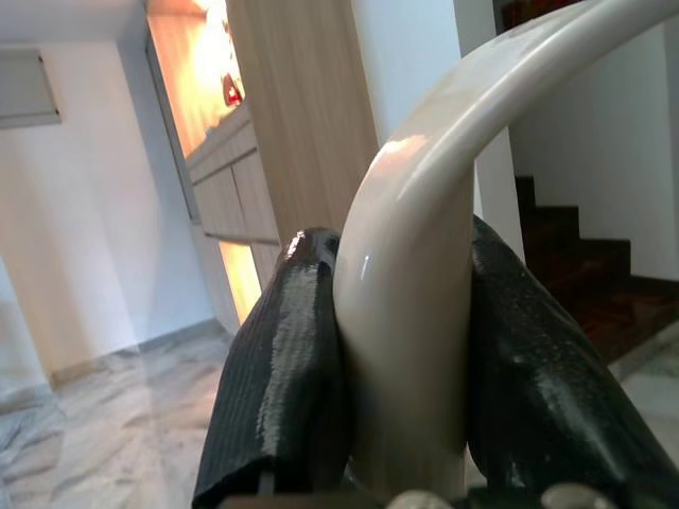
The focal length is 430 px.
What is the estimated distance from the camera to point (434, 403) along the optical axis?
6.4 cm

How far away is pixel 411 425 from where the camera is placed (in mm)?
65

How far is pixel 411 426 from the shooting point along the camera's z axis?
2.56 inches

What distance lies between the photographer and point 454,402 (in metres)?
0.065

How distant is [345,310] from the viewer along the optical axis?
2.47 inches

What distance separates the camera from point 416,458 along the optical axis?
6.7cm

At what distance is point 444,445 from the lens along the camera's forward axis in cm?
6.7

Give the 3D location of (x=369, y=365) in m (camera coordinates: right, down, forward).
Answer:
(0.004, 0.017, 0.062)

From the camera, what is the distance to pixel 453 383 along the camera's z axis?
64mm
